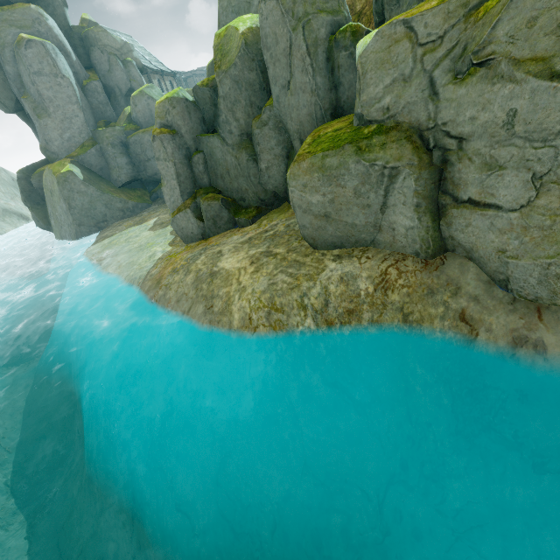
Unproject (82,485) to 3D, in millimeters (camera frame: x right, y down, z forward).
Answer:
(-7504, 7803, 10648)

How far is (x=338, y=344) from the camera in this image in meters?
6.74

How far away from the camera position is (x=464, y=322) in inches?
222

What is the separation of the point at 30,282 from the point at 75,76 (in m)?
20.0

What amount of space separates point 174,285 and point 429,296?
8.06 metres

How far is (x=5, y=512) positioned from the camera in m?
11.5

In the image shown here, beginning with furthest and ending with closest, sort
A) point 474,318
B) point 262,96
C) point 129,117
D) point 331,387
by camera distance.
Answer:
point 129,117 > point 262,96 > point 331,387 > point 474,318

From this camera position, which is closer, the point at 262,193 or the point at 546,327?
the point at 546,327

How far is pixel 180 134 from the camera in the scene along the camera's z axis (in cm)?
1173

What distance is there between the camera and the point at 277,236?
31.2 ft

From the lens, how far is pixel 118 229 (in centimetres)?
2148

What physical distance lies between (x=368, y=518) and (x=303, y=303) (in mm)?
4805

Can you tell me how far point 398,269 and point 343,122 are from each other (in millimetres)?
4142

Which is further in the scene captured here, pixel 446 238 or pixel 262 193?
pixel 262 193

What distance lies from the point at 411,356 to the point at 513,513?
2872 mm

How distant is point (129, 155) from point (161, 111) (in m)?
16.6

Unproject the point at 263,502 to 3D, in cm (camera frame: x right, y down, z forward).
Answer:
(-38, 524, 659)

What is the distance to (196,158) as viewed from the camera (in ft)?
39.7

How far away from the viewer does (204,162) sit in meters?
12.2

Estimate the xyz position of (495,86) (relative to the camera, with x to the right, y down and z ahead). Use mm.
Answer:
(3490, -3136, 4531)

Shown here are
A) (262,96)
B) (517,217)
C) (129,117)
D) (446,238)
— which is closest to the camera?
(517,217)

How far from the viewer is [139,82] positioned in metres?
28.1

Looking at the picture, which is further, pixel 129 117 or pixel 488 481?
pixel 129 117
